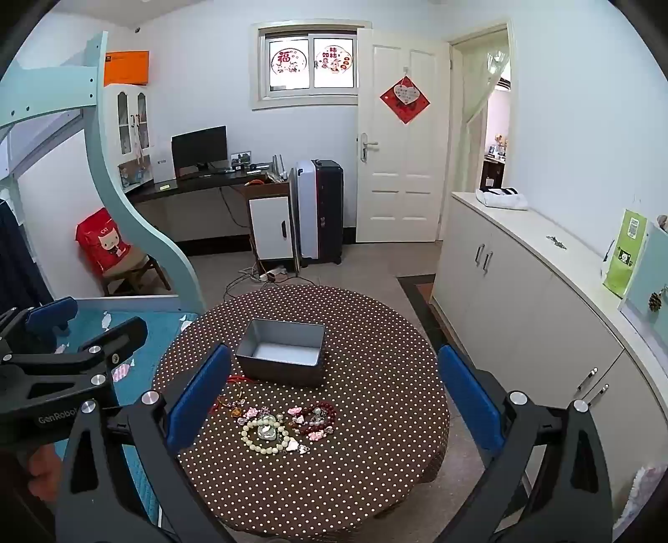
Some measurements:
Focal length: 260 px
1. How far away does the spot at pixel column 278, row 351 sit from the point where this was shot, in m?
I'd say 0.469 m.
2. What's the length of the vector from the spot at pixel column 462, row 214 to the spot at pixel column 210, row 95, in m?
Looks like 2.096 m.
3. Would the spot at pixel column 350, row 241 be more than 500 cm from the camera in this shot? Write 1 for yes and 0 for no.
0
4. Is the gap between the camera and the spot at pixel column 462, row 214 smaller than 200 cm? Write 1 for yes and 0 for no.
1
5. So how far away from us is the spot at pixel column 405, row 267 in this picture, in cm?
Roughly 211.8 cm from the viewpoint.
